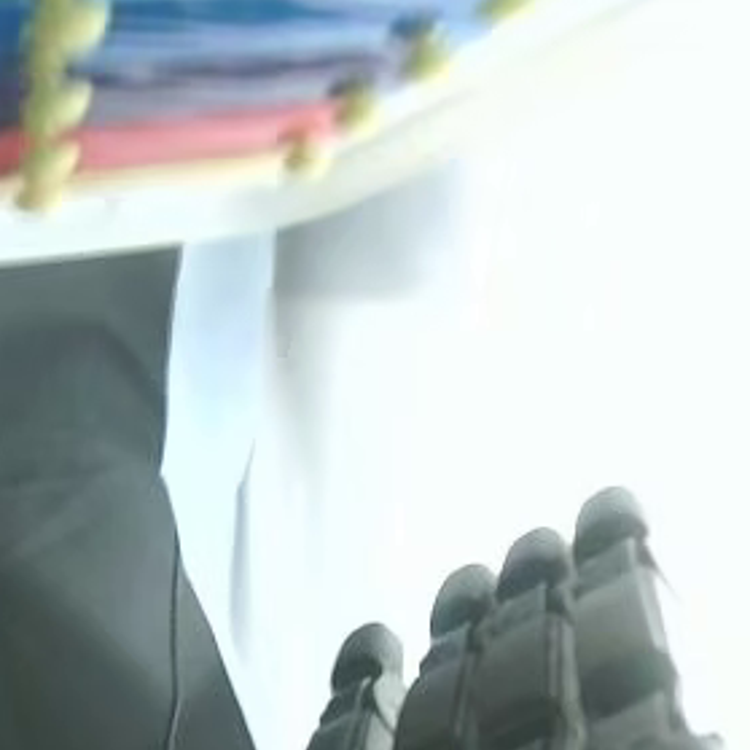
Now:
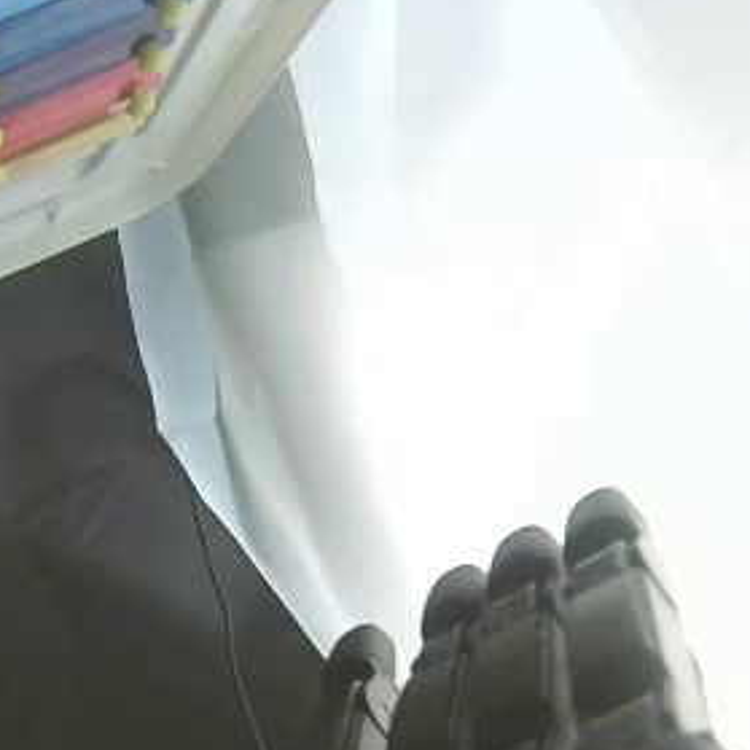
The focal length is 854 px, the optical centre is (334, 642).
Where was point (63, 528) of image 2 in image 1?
[13, 519]
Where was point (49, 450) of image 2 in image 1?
[25, 427]
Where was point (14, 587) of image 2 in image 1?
out of view
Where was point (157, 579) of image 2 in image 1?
[104, 611]
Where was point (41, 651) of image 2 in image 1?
out of view
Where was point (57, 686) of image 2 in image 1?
out of view
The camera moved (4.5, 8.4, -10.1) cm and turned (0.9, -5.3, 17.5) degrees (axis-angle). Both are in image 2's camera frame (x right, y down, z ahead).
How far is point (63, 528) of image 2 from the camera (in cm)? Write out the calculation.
Same point in image 1: (13, 519)
Lens distortion: small
With the camera's turn undone = (13, 519) rotated by (-0.9, 5.3, -17.5) degrees = (80, 623)
Disparity in y = 623 - 528 = 95 px
Pixels from centre = 623 - 642 = -19 px
Depth = (focal length × move down - pixels from centre × move ahead) / disparity = (854 × 8.4 - (-19) × (-10.1)) / 95 = (7173.6 - 191.9) / 95 = 6981.7 / 95 = 73.5 cm
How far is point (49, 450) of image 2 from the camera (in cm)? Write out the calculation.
Same point in image 1: (25, 427)
Lens distortion: small
With the camera's turn undone = (25, 427) rotated by (-0.9, 5.3, -17.5) degrees = (65, 535)
Disparity in y = 535 - 450 = 85 px
Pixels from centre = 535 - 642 = -107 px
Depth = (focal length × move down - pixels from centre × move ahead) / disparity = (854 × 8.4 - (-107) × (-10.1)) / 85 = (7173.6 - 1080.7) / 85 = 6092.9 / 85 = 71.7 cm
